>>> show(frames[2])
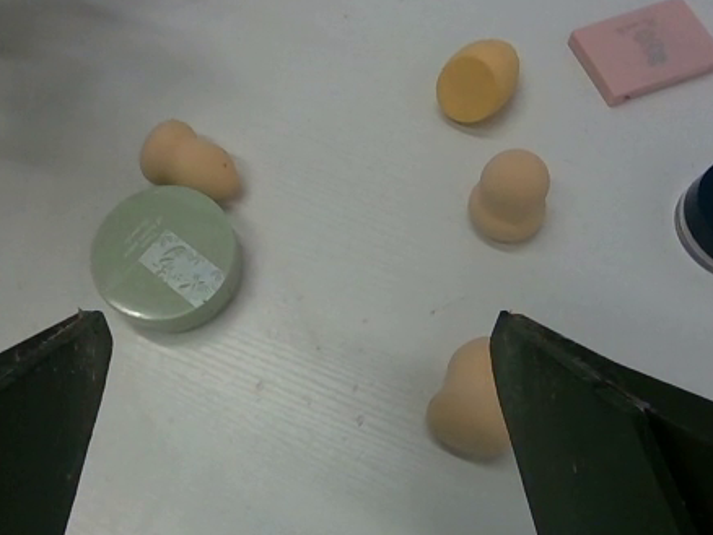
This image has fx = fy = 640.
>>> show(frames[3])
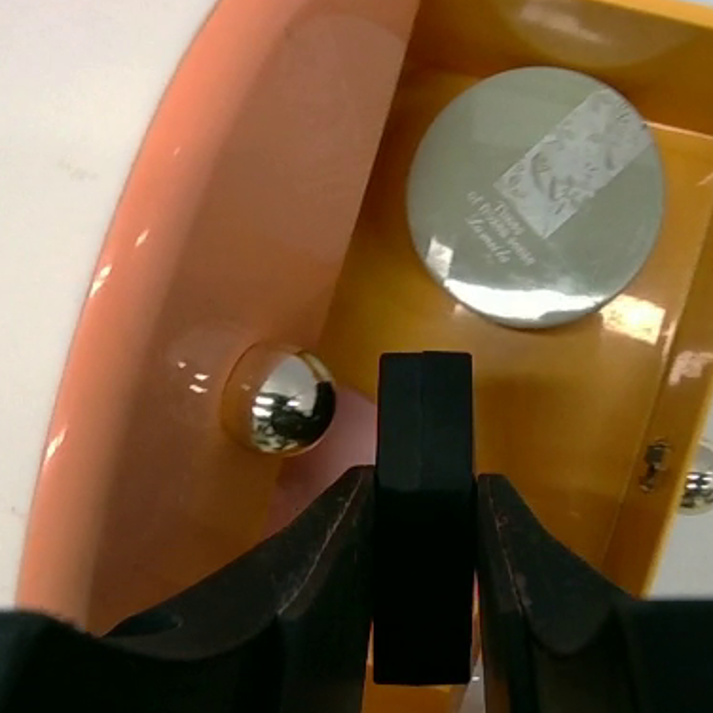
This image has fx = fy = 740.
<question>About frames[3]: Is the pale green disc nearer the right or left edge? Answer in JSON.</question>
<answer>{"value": "right"}</answer>
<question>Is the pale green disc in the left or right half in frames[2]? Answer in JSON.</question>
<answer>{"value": "left"}</answer>
